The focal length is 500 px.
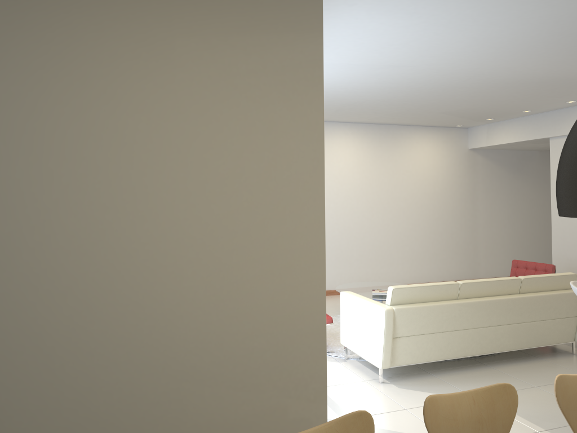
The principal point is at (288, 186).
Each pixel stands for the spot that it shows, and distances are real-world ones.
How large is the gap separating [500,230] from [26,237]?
9938mm

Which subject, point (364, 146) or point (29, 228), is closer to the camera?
point (29, 228)

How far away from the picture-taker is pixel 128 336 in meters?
2.42

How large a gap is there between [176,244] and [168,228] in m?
0.10

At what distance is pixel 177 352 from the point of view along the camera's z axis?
2.50 meters

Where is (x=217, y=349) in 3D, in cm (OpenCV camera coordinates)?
(-36, 83, 257)

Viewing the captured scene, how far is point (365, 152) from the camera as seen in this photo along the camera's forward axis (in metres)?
9.44

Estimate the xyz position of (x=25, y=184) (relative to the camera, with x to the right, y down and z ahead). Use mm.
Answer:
(-1207, -14, 2291)

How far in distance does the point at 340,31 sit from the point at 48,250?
9.80ft

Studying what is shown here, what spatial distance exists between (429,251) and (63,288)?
8481mm

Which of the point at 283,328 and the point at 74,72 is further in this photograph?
the point at 283,328

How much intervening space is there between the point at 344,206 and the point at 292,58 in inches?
263

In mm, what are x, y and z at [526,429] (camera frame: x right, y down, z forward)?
(1802, 1841, 3784)

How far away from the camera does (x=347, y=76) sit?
5.86 meters

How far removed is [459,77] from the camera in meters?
5.94

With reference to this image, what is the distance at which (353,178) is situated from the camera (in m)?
9.33

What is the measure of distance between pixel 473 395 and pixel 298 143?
4.95ft

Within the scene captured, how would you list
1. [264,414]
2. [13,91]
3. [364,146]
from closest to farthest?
[13,91] → [264,414] → [364,146]

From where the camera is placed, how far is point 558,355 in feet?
18.2

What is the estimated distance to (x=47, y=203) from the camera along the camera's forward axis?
2319mm

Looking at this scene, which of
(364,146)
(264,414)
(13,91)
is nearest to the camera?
(13,91)

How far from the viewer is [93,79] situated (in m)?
2.40

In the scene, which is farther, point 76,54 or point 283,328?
point 283,328
